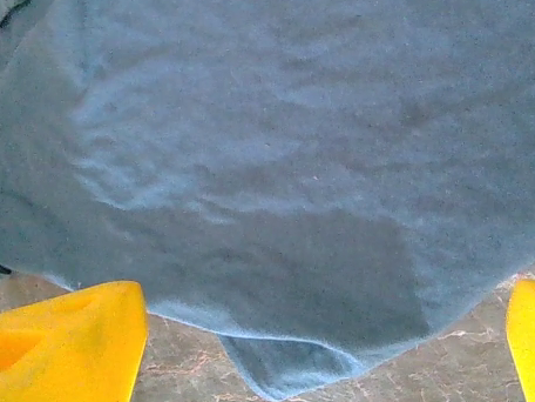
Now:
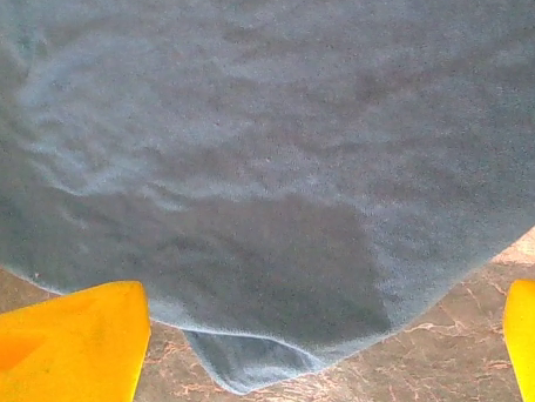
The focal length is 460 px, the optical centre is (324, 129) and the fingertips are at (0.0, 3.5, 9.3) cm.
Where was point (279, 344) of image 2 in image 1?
[320, 349]
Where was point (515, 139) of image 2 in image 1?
out of view
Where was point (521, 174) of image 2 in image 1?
out of view
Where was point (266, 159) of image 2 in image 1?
[314, 176]
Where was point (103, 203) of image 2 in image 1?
[149, 217]
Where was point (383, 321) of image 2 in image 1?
[421, 326]
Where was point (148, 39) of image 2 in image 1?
[206, 66]
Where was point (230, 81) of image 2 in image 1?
[283, 106]
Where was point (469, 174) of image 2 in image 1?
[505, 192]
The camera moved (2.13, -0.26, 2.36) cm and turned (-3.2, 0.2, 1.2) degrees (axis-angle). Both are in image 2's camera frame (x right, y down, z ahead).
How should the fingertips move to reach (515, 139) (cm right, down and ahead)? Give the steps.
Same point in image 1: out of view, so can't triangulate
Estimated depth: about 15.9 cm
Right of the camera = (x - centre x) * depth / focal length = (515 - 324) * 15.9 / 460 = 6.6 cm
Down from the camera = (y - centre y) * depth / focal length = (139 - 129) * 15.9 / 460 = 0.3 cm
From the fingertips = (right, down, depth) - fingertips = (6.6, 0.3, 15.9) - (0.0, 3.5, 9.3) = (6.6, -3.2, 6.6) cm
Between the fingers? no
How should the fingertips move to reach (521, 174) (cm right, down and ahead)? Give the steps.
Same point in image 1: out of view, so can't triangulate
Estimated depth: about 16.2 cm
Right of the camera = (x - centre x) * depth / focal length = (521 - 324) * 16.2 / 460 = 6.9 cm
Down from the camera = (y - centre y) * depth / focal length = (174 - 129) * 16.2 / 460 = 1.6 cm
From the fingertips = (right, down, depth) - fingertips = (6.9, 1.6, 16.2) - (0.0, 3.5, 9.3) = (6.9, -1.9, 6.9) cm
Between the fingers? no
